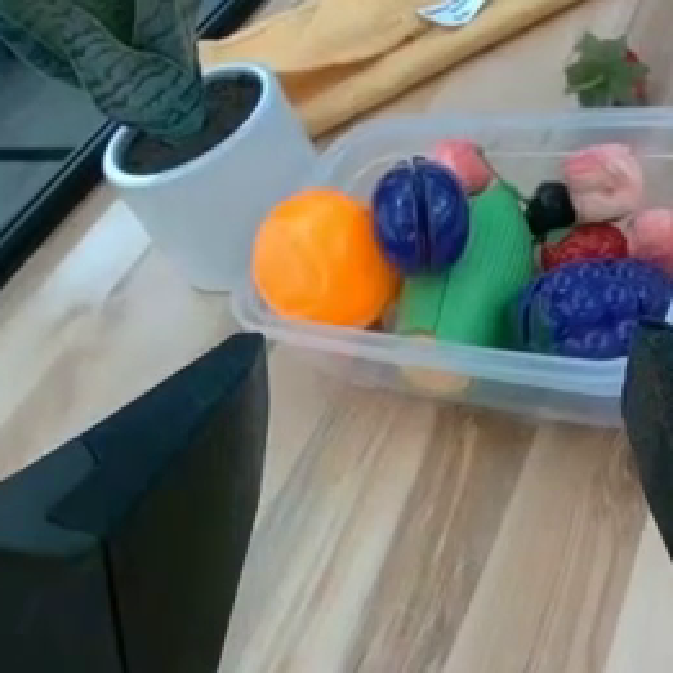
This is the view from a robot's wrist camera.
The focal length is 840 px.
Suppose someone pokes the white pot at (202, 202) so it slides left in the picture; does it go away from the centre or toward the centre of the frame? away from the centre
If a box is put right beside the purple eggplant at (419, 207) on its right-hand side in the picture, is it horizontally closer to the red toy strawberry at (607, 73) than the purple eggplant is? yes
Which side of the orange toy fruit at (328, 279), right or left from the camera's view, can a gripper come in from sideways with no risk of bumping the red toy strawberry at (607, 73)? left
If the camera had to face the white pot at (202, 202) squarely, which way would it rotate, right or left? left
